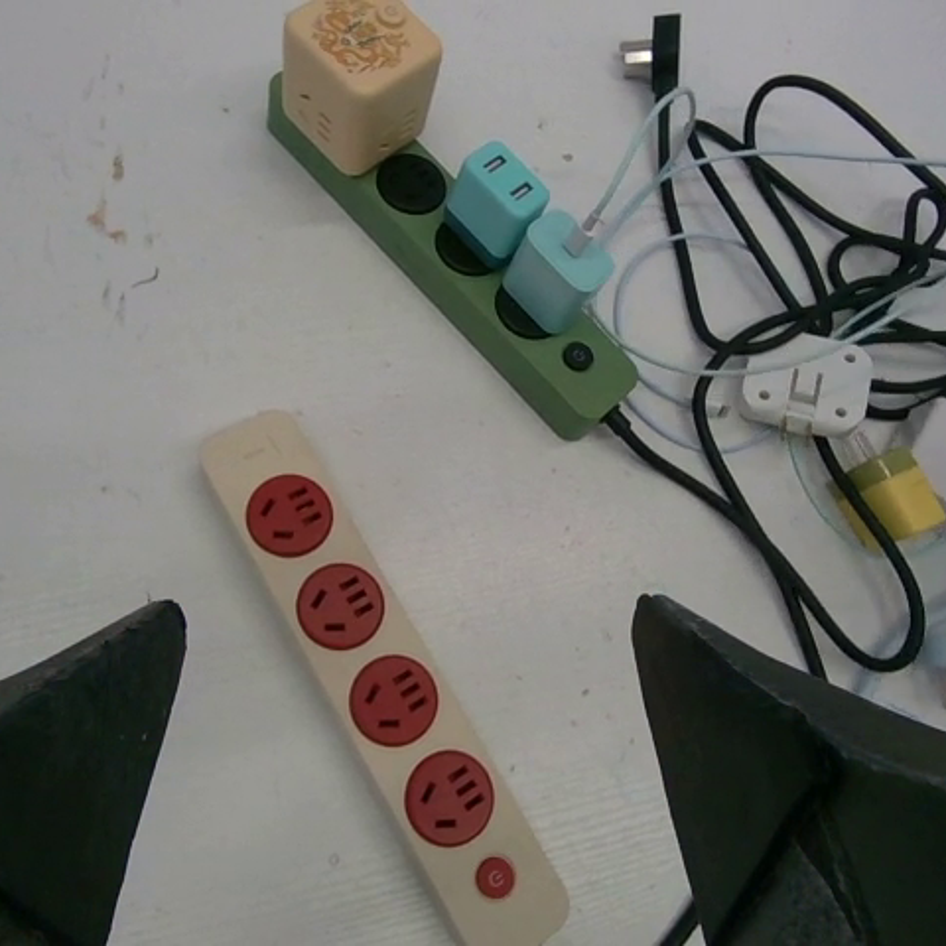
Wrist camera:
- Is the gripper more to the left than the pale blue plug at x=499, y=196 is? (Y/N)
- Y.
- Robot, how far forward along the gripper's pointing direction is the pale blue plug at x=499, y=196 from your fingertips?
- 246 mm.
